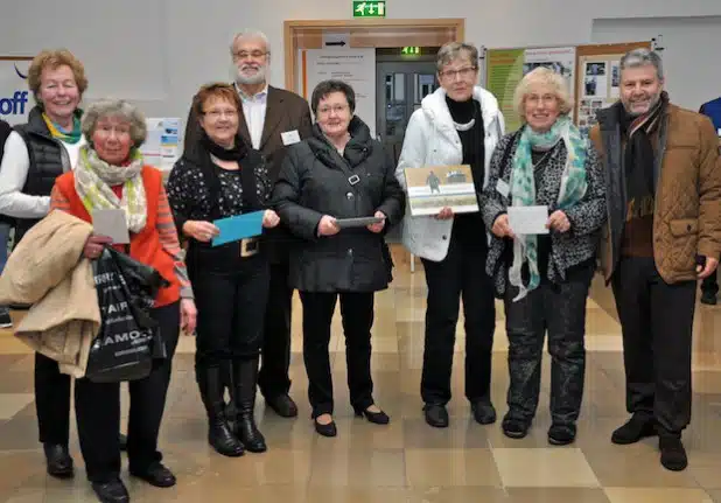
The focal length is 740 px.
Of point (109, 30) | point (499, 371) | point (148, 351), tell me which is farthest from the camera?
point (109, 30)

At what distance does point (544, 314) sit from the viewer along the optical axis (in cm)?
326

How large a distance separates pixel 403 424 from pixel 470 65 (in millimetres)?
1693

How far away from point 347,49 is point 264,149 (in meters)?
5.26

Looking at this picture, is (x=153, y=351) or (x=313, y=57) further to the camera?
(x=313, y=57)

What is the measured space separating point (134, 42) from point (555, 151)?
5959mm

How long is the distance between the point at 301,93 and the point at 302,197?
18.0 ft

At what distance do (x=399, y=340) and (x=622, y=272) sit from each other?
2227mm

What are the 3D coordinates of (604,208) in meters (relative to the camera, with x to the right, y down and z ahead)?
(1.02, -0.18, 3.07)

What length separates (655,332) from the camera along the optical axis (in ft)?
10.1

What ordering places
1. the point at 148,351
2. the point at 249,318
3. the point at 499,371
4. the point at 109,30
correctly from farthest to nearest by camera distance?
1. the point at 109,30
2. the point at 499,371
3. the point at 249,318
4. the point at 148,351

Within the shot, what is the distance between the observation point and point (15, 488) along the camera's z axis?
2922 millimetres

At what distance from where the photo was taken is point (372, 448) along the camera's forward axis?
128 inches

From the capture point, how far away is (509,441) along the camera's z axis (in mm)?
3314

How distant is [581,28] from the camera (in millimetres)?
7793

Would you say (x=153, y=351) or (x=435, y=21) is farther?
(x=435, y=21)

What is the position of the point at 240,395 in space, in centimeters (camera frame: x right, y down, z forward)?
(-52, 63, 323)

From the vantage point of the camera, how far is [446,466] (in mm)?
3082

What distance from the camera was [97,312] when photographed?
2.44m

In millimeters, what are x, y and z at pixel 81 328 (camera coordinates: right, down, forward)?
(-941, 259, 2488)

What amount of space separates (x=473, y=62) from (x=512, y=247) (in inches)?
32.9

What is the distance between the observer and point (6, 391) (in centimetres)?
408

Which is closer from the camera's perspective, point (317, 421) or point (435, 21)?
point (317, 421)
